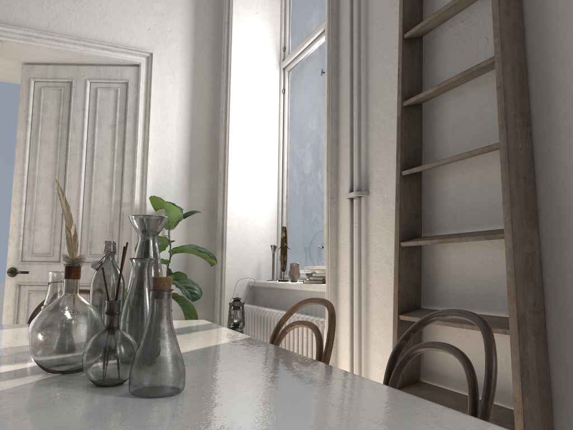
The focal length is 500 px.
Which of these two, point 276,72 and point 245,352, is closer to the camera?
point 245,352

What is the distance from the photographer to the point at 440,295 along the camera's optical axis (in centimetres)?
172

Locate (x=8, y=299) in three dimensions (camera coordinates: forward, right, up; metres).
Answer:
(4.14, -2.32, -0.67)

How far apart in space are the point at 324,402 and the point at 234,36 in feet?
13.2

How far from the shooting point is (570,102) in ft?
4.28

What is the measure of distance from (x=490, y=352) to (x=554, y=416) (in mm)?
429

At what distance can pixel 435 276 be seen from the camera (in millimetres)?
1748

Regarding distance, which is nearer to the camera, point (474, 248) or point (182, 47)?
point (474, 248)

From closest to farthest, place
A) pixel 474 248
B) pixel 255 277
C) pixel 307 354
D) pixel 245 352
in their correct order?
1. pixel 245 352
2. pixel 474 248
3. pixel 307 354
4. pixel 255 277

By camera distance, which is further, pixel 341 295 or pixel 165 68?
pixel 165 68

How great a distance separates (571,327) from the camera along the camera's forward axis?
1.27 metres

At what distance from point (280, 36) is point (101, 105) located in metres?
1.71

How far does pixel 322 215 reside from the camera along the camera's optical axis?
12.0 feet

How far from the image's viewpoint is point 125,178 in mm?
4257

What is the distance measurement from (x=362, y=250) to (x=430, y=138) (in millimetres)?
605

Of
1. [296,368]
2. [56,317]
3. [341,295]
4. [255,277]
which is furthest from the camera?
[255,277]

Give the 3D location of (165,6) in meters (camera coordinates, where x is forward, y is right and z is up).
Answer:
(4.50, -1.09, 1.93)

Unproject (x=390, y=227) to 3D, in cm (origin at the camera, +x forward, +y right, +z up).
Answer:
(201, 42, -3)

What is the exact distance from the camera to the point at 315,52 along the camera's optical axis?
3934 millimetres

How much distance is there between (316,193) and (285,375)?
9.02 feet

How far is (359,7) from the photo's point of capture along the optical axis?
228cm

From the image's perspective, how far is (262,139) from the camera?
14.3 ft

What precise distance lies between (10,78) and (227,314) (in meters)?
3.10
